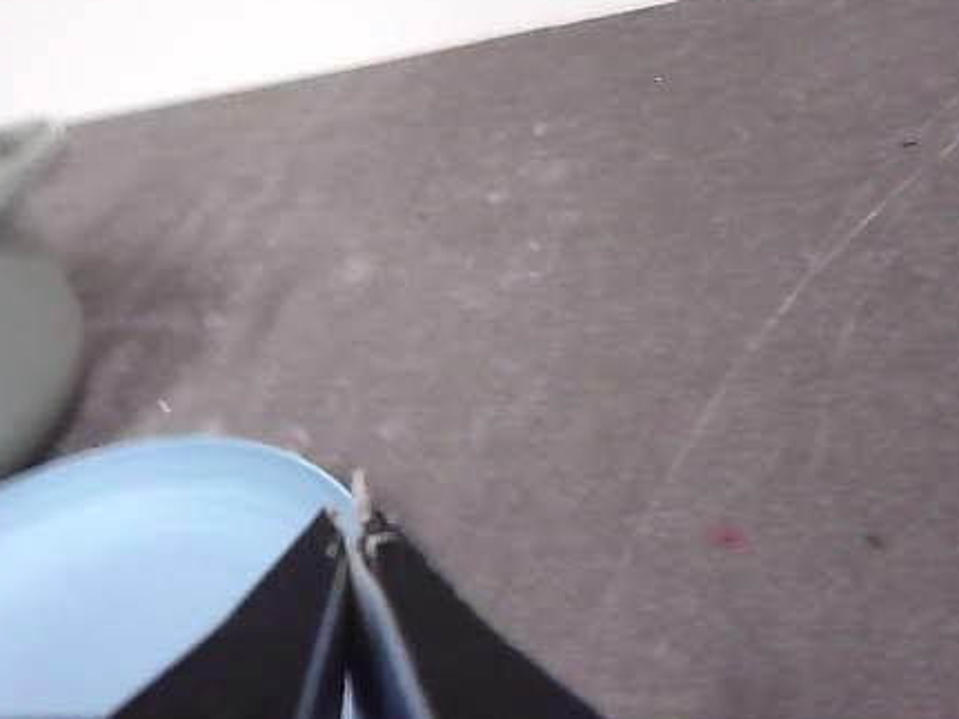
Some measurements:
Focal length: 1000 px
To point directly at the light-blue plate at pixel (78,575), which way does the arm need to shift in the wrist camera view, upward or downward?
Down
What's the sideways correction so the jaws line up with the light-blue plate at pixel (78,575)?
Left: 9.2 centimeters
